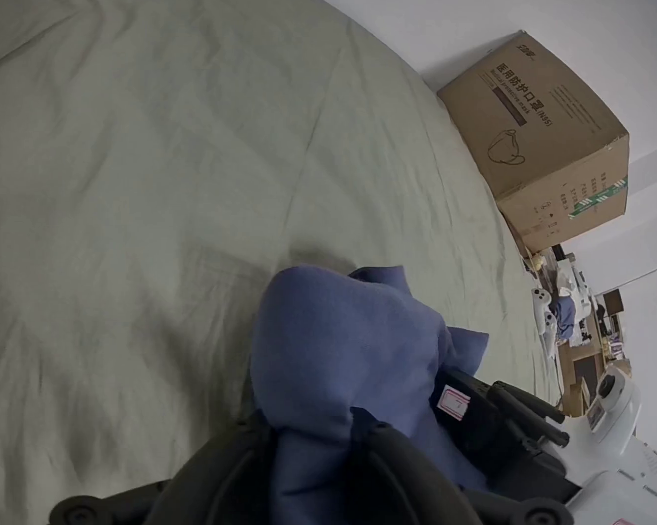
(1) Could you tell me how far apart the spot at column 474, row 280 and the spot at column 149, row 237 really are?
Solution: 0.354 meters
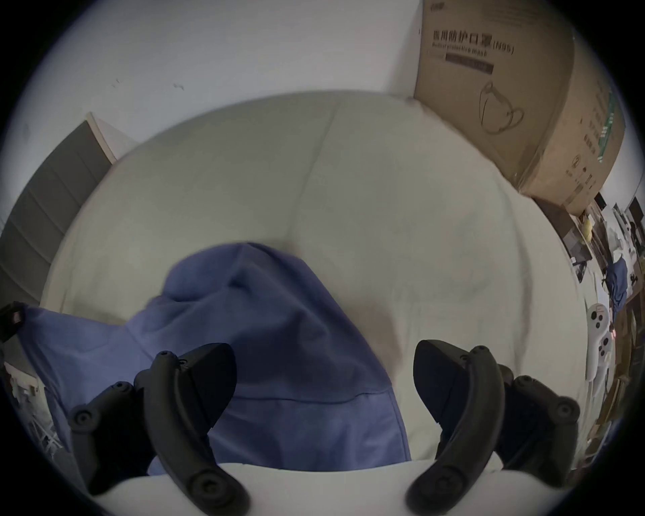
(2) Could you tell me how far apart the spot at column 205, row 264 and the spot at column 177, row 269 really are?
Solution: 0.032 meters
